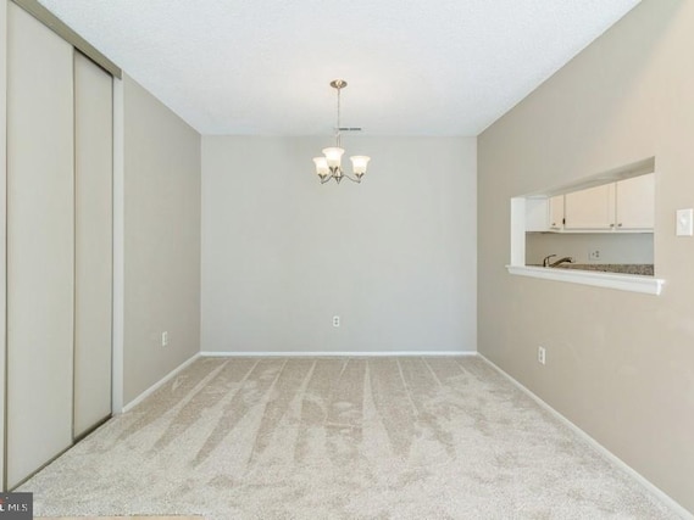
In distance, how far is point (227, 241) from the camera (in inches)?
186

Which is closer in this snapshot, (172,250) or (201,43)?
(201,43)

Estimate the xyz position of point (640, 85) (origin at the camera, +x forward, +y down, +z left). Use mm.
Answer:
(2183, -909, -1531)

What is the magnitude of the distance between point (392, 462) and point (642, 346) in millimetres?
1458

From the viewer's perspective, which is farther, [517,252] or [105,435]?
[517,252]

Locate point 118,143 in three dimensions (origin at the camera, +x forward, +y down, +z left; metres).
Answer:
(3.01, -0.86, 1.68)

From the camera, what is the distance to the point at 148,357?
342cm

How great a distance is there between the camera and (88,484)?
2.09 m

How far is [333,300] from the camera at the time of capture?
476cm

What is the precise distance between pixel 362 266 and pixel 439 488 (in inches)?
115

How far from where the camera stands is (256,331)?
15.5 ft

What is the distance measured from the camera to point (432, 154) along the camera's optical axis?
187 inches

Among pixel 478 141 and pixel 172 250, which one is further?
pixel 478 141

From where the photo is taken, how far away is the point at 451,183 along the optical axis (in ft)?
15.6

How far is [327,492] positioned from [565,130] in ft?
8.99

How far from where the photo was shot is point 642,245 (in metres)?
4.69

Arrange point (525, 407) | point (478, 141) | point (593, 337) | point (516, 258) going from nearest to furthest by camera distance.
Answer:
1. point (593, 337)
2. point (525, 407)
3. point (516, 258)
4. point (478, 141)

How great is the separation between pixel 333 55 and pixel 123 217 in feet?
6.24

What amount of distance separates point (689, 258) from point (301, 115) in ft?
10.5

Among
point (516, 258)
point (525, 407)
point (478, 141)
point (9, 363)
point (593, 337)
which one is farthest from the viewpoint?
point (478, 141)

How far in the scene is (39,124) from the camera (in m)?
2.24

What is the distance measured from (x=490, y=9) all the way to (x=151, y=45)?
6.82ft

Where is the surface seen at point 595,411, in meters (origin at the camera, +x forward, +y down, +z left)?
(2.54, 0.92, -1.51)
